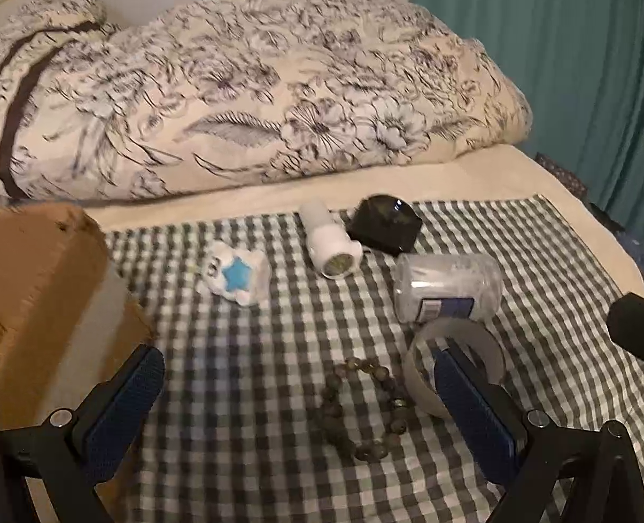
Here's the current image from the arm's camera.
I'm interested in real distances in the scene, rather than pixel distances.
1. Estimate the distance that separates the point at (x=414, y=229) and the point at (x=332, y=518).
27.5 cm
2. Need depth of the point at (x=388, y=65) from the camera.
47.4 cm
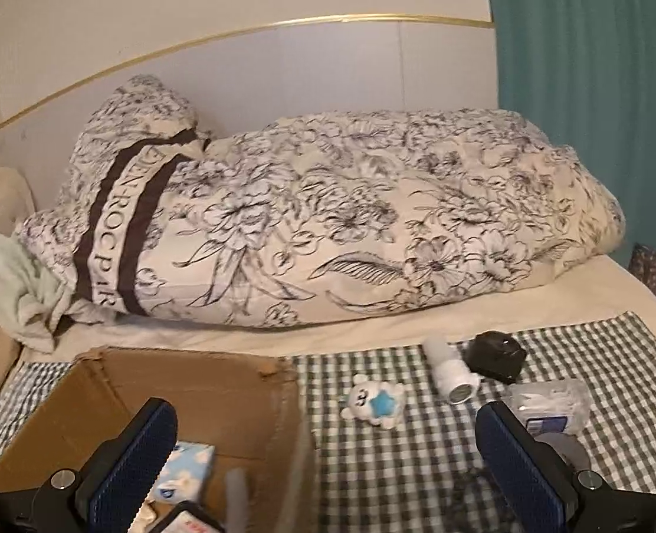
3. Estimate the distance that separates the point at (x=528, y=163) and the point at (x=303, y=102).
76.4 cm
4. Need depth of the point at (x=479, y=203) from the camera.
58.8 cm
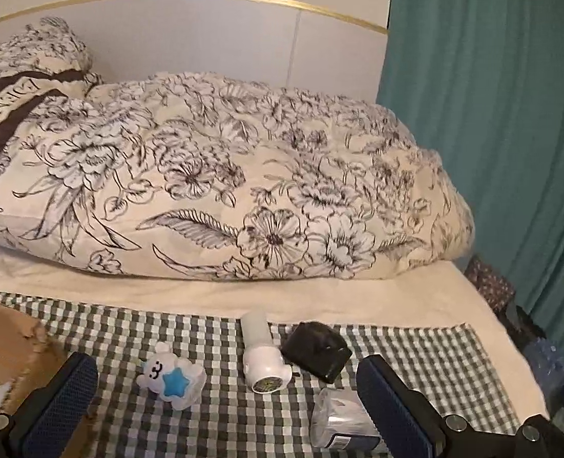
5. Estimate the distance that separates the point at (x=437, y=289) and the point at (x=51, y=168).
67.4 cm
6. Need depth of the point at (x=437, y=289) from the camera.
54.7 cm
